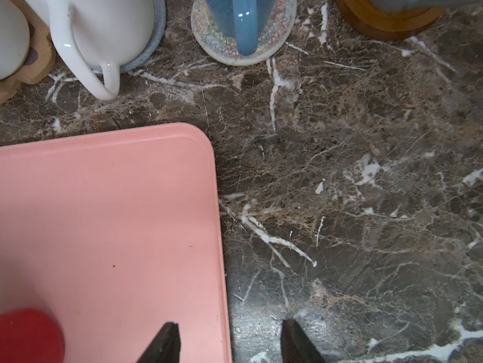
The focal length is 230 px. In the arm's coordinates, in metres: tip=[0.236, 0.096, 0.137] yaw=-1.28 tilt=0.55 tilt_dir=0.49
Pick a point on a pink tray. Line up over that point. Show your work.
Pink tray: at (75, 227)
Going straight down, the gripper lands at: (244, 268)
Offset right in the image: about -0.174 m
Offset up in the image: about 0.036 m
Image right, in the arm's axes = (cos(yaw), sin(yaw)) = (cos(-1.28), sin(-1.28)) = (0.287, -0.958)
Image up, in the arm's axes = (-sin(yaw), cos(yaw)) = (0.958, 0.287)
Move = offset right * image right + offset up * image up = -0.174 * (0.287, -0.958) + 0.036 * (0.958, 0.287) = (-0.015, 0.177) m
Goal = tip + move = (0.236, 0.096) + (-0.015, 0.177) = (0.221, 0.273) m
Distance to move = sqrt((-0.015)^2 + 0.177^2) = 0.178 m
Lined up before moving (within 0.02 m)? 0.178 >= 0.02, so no
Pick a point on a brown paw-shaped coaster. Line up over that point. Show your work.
Brown paw-shaped coaster: at (36, 67)
Going straight down, the gripper lands at: (244, 268)
Offset right in the image: about -0.222 m
Offset up in the image: about 0.197 m
Image right, in the arm's axes = (cos(yaw), sin(yaw)) = (cos(-1.28), sin(-1.28)) = (0.287, -0.958)
Image up, in the arm's axes = (-sin(yaw), cos(yaw)) = (0.958, 0.287)
Move = offset right * image right + offset up * image up = -0.222 * (0.287, -0.958) + 0.197 * (0.958, 0.287) = (0.125, 0.269) m
Goal = tip + move = (0.236, 0.096) + (0.125, 0.269) = (0.361, 0.365) m
Distance to move = sqrt(0.125^2 + 0.269^2) = 0.297 m
Lined up before moving (within 0.02 m)? 0.297 >= 0.02, so no
